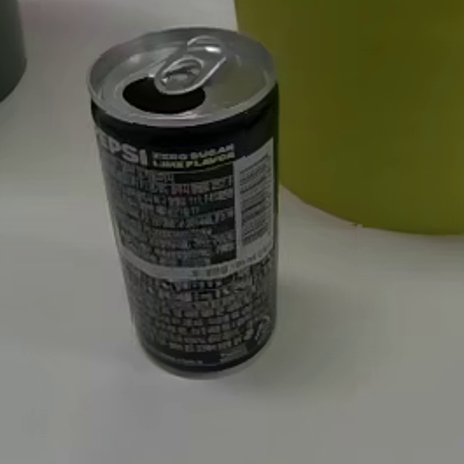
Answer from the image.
Q: Along its longest axis, how long is the can at (184, 198) (cm)?
A: 11.0
Q: Looking at the picture, what's the actual width of the can at (184, 198) (cm)?
A: 4.8
